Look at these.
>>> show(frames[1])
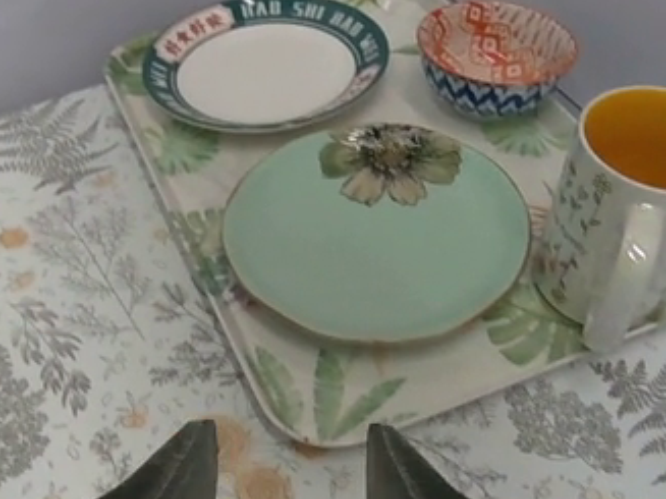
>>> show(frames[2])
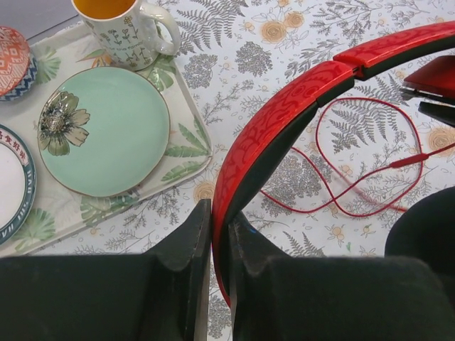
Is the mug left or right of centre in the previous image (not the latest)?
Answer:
right
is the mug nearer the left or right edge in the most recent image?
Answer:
left
